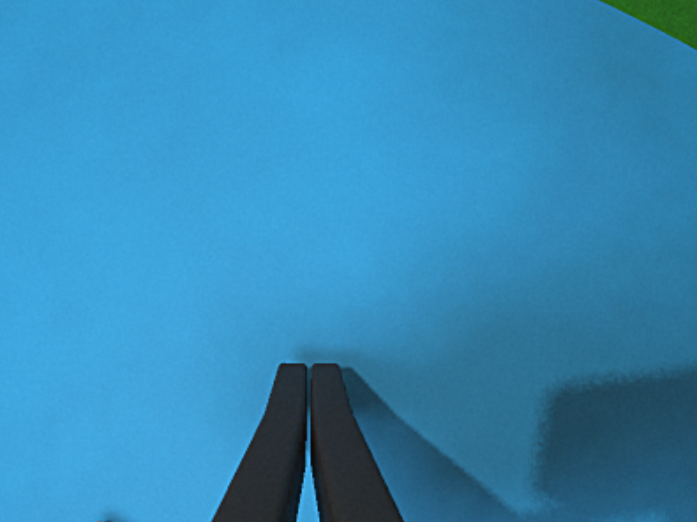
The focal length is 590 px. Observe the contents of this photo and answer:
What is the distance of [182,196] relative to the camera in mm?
187

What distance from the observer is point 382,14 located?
19.8 cm

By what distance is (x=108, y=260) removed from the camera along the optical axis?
0.18 metres

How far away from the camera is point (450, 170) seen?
0.595ft

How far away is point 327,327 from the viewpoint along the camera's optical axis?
173 mm

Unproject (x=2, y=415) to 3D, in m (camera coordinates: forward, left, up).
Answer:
(0.173, 0.118, -0.056)

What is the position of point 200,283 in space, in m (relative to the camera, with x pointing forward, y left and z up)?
(0.179, 0.046, -0.007)

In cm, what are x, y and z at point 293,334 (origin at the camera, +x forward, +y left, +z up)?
(17.3, 1.6, -2.2)

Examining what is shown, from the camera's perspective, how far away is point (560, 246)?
0.566 ft

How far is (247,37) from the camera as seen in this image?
200 mm

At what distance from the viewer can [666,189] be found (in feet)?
0.57

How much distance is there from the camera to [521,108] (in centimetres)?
18.5
